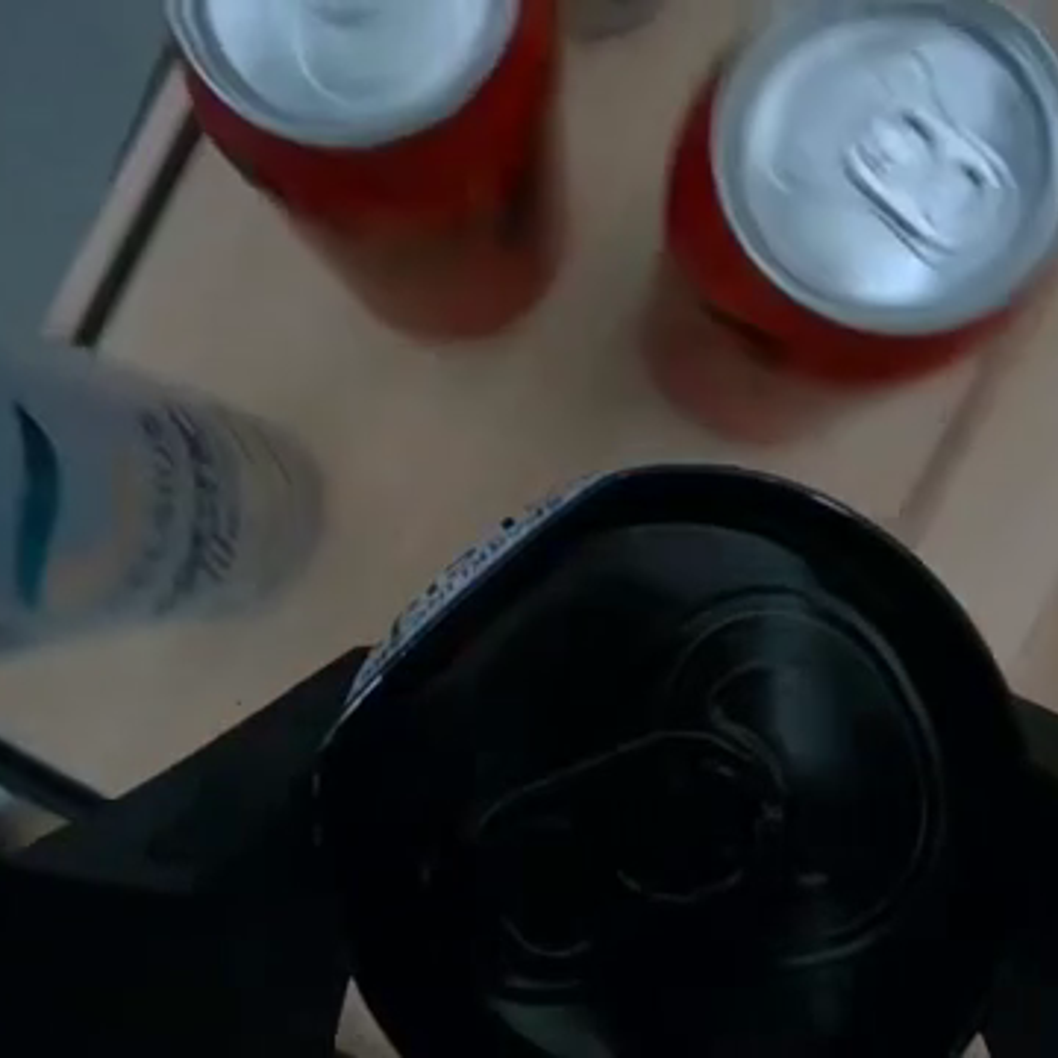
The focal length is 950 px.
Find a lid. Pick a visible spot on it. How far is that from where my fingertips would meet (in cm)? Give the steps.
Where the fingertips would meet: at (665, 704), depth ≈ 11.0 cm
Lid: at (339, 72), depth ≈ 14.2 cm
Forward = object depth - fingertip depth = 14.2 - 11.0 = 3.2 cm
Right of the fingertips ≈ -4.6 cm
Down from the fingertips ≈ -8.9 cm
Total distance = sqrt(forward^2 + right^2 + down^2) = sqrt(3.2^2 + (-4.6)^2 + (-8.9)^2) = 10.5 cm
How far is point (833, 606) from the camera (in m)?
0.079
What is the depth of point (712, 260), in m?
0.149
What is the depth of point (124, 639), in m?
0.270
